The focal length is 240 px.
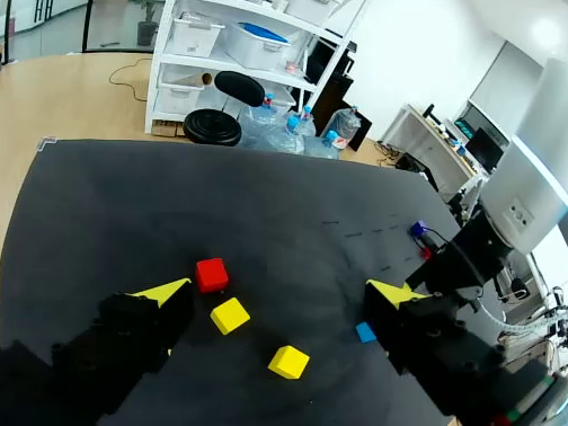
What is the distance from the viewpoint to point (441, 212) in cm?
71.3

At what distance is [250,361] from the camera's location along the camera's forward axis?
232 millimetres

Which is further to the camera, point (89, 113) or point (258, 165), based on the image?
point (89, 113)

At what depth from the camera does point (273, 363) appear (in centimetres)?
22.6

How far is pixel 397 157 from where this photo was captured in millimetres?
2881

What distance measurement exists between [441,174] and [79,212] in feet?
11.40

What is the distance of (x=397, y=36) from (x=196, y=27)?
6.190 ft

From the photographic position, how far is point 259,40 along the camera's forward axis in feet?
3.54

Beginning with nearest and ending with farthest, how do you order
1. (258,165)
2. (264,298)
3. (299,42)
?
(264,298), (258,165), (299,42)

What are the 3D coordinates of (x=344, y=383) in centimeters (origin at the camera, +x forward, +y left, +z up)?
(24.9, -8.1, -22.9)

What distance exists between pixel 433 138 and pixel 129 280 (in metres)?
3.51

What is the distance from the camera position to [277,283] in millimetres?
311

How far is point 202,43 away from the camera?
3.369ft

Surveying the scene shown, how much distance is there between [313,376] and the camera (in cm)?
24.4

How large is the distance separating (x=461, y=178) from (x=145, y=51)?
440.4cm

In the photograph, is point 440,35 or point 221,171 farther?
point 440,35

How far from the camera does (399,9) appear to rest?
4.579 ft

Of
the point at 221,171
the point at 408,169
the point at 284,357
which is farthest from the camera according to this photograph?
the point at 408,169

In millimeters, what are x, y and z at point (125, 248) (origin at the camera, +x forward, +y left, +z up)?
(244, 195, -47)

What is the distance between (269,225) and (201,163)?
0.16 m

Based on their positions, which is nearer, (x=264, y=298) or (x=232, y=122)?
(x=264, y=298)

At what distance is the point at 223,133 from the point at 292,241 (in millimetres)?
943

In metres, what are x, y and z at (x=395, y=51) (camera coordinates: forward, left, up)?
(1.775, -1.134, 1.590)
